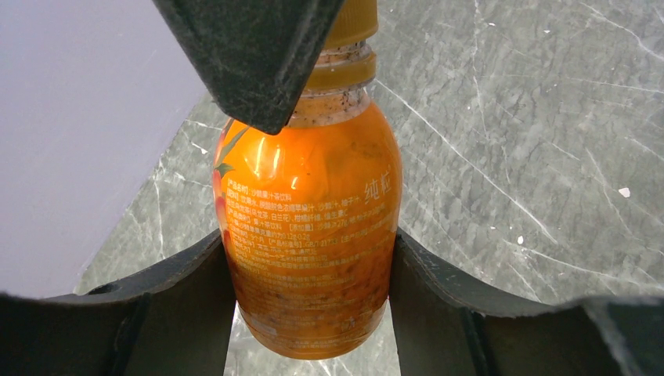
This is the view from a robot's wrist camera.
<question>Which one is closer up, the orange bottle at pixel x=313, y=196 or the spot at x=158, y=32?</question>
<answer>the orange bottle at pixel x=313, y=196</answer>
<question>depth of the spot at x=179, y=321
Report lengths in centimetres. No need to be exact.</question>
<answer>8 centimetres</answer>
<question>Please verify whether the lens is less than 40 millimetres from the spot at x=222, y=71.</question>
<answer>no</answer>
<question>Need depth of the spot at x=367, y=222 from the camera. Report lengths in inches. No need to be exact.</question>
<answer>4 inches</answer>
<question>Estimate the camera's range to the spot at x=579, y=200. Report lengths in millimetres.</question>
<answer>342 millimetres</answer>
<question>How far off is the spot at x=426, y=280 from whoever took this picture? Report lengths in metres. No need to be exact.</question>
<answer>0.09 metres</answer>
